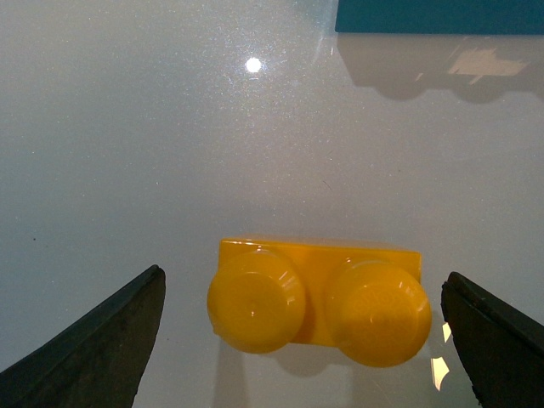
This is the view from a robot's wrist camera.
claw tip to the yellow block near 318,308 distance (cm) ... 1
